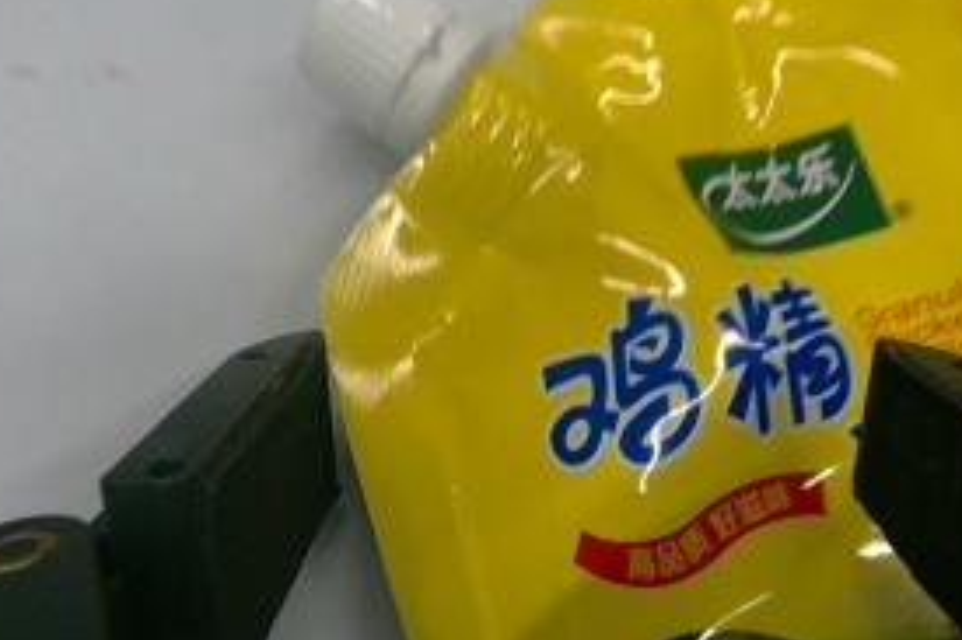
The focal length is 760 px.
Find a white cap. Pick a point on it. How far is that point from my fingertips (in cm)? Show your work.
Where the fingertips would meet: pixel (586, 390), depth ≈ 11.4 cm
White cap: pixel (376, 33), depth ≈ 10.5 cm
Forward = object depth − fingertip depth = 10.5 − 11.4 = -0.9 cm
Right of the fingertips ≈ -3.0 cm
Down from the fingertips ≈ -5.0 cm
Total distance = √(forward² + right² + down²) = √((-0.9)² + (-3.0)² + (-5.0)²) = 5.9 cm
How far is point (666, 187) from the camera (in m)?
0.116
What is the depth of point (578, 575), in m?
0.097
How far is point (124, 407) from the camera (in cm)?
10.7
